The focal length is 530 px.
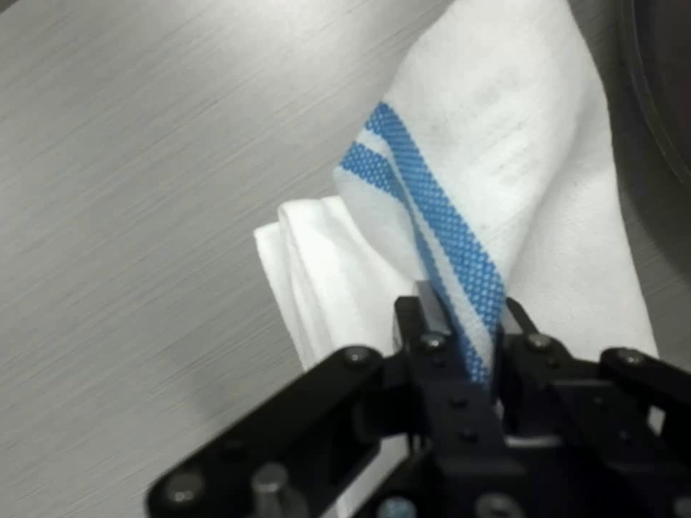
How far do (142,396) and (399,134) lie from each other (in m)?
0.26

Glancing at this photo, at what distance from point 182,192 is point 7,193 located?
0.368ft

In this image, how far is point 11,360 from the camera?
0.35m

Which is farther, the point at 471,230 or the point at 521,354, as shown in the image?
the point at 471,230

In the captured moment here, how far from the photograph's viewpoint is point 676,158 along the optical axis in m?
0.26

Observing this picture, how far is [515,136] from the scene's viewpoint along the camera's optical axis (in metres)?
0.15

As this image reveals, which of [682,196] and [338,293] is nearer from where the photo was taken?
[338,293]

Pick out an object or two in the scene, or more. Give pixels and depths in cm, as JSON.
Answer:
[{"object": "white towel", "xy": [514, 129], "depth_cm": 15.0}]

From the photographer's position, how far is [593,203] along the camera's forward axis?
0.17 m

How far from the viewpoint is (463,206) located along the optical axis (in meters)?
0.15

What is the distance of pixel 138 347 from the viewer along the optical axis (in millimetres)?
340

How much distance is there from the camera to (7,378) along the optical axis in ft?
1.15

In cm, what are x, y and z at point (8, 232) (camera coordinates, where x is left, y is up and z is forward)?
(21.2, 1.7, 33.8)

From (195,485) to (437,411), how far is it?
43 mm

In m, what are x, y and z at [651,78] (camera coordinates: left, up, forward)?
(-0.160, 0.094, 0.273)

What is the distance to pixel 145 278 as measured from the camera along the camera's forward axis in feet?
1.09

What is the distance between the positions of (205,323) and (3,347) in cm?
13.7
